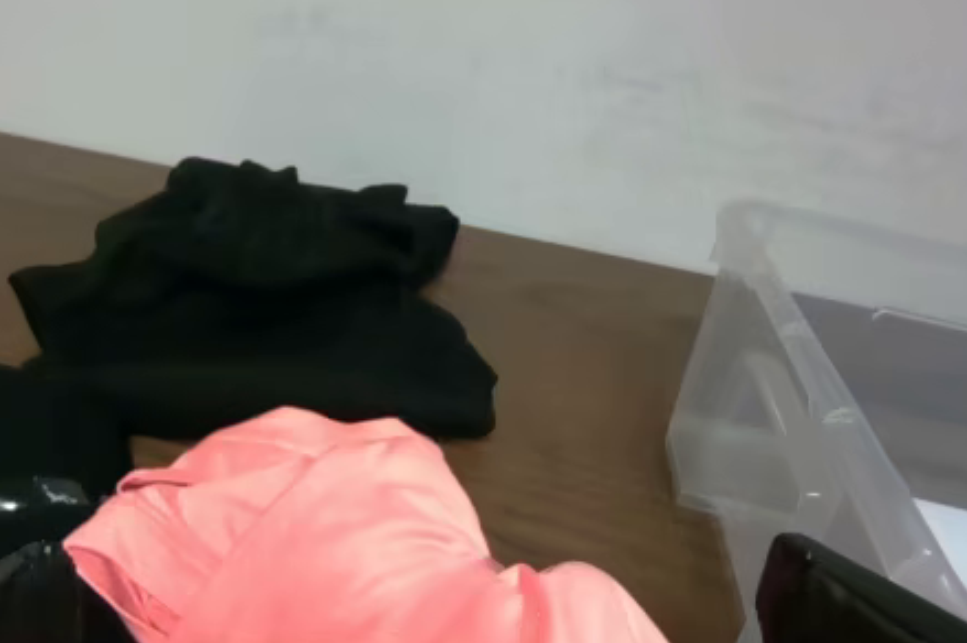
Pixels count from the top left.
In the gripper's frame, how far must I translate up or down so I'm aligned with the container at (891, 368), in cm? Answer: 12.2 centimeters down
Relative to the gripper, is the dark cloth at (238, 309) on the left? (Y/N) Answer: Y
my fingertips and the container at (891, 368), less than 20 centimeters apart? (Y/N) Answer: N
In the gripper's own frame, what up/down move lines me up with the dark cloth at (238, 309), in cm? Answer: 8.3 centimeters down
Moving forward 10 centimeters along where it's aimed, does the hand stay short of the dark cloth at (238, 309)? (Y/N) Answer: Y
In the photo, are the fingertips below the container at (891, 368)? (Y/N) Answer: Y
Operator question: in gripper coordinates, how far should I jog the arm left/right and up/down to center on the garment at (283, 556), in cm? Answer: 4.0 centimeters to the left, 10.5 centimeters down
